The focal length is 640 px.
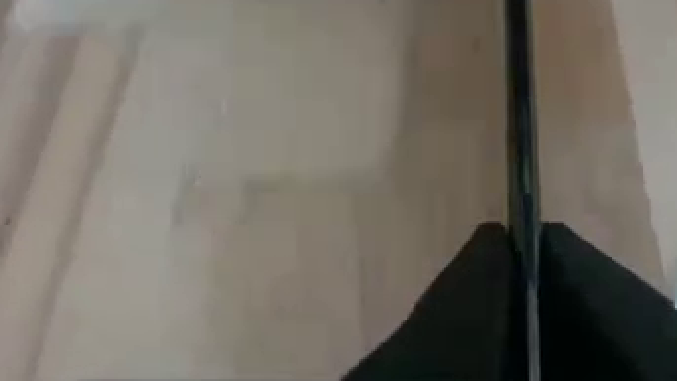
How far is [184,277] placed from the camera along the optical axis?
0.11 m

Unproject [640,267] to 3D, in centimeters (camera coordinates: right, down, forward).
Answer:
(4.9, 1.3, 9.7)

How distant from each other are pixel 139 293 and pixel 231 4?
0.06 m

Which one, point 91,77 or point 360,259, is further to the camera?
point 91,77

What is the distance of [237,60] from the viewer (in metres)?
0.13

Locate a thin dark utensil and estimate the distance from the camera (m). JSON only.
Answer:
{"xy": [516, 79], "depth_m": 0.114}

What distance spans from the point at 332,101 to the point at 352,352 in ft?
0.15

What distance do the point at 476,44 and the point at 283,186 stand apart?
45 mm

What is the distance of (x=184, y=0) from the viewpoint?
134 mm

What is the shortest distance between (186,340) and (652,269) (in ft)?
0.25

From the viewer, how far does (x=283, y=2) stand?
0.425 feet

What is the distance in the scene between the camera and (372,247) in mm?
108

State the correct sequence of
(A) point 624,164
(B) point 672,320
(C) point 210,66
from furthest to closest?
(C) point 210,66, (A) point 624,164, (B) point 672,320

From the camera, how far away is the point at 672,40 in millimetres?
110

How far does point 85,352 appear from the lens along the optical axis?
0.367 feet

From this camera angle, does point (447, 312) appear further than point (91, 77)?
No

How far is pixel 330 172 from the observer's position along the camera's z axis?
11.4 cm

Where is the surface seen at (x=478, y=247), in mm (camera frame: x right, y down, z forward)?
(20, 8, 92)
